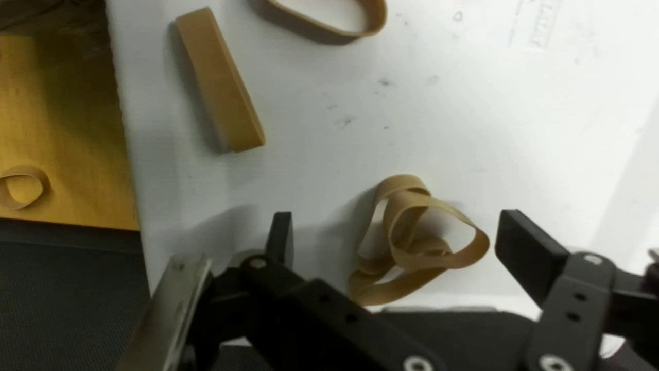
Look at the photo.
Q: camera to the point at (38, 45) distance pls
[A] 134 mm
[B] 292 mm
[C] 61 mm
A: B
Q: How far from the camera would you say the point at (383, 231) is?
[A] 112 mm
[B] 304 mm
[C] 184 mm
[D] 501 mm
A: C
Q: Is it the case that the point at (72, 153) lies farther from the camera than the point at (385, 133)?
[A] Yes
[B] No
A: A
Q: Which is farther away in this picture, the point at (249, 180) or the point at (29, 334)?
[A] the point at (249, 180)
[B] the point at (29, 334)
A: B
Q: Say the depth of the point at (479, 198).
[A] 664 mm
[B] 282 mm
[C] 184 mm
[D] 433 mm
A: C
